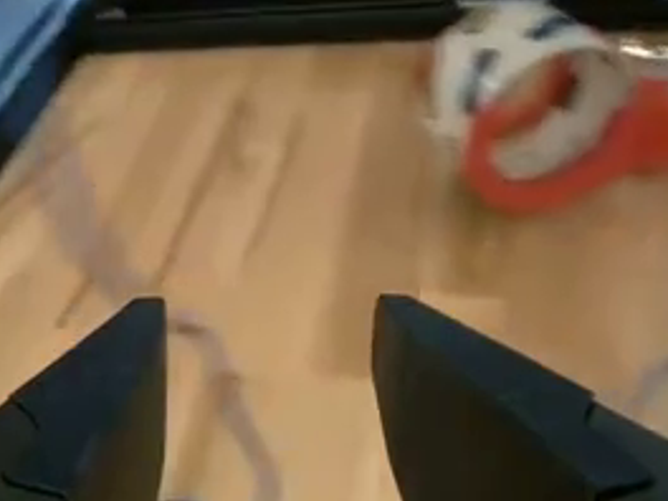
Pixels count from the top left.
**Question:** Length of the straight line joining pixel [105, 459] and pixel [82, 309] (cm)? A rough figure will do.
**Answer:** Roughly 36 centimeters.

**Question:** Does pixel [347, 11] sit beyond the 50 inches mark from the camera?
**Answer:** no

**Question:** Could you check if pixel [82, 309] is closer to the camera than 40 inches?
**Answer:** yes

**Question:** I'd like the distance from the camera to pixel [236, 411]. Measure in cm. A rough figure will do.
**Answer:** 35 centimeters, roughly.

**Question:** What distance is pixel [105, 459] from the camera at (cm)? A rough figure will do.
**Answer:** About 7 centimeters from the camera.

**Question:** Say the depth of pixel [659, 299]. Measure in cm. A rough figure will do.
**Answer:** Pixel [659, 299] sits about 38 centimeters away.

